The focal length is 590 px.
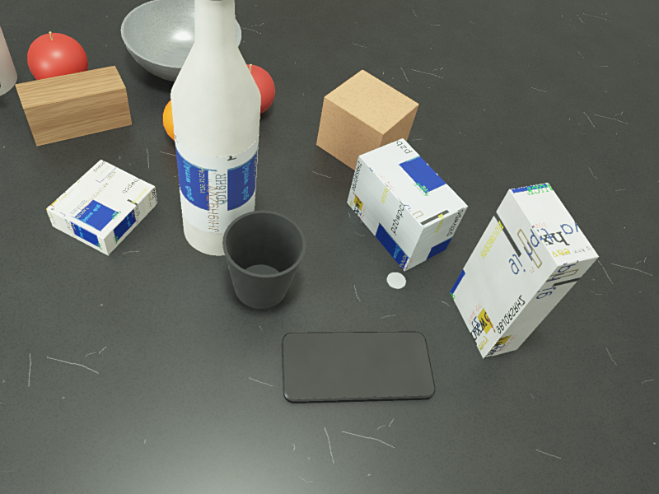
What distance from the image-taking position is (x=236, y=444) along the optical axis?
0.519 metres

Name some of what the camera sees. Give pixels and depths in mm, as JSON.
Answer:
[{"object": "box", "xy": [103, 207], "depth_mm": 612}, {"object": "phone", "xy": [356, 367], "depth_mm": 569}]

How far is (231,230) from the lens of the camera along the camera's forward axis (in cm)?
56.5

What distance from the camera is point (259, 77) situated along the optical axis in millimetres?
726

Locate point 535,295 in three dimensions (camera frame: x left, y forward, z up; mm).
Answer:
(-176, 505, -42)

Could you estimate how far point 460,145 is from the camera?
0.791m

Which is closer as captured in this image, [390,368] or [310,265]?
[390,368]

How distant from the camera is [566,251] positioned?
47.6cm

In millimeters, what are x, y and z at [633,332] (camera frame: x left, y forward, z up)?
(-336, 650, -94)

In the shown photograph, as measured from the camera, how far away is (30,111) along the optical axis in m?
0.649

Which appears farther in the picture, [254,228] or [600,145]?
[600,145]

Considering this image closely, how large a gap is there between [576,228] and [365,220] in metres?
0.251

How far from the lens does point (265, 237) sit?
1.970 feet

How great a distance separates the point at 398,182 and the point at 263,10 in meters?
0.450

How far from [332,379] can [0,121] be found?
50.2cm

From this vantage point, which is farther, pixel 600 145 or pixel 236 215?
pixel 600 145

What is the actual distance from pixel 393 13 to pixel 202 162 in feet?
1.884

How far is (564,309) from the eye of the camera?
25.77 inches
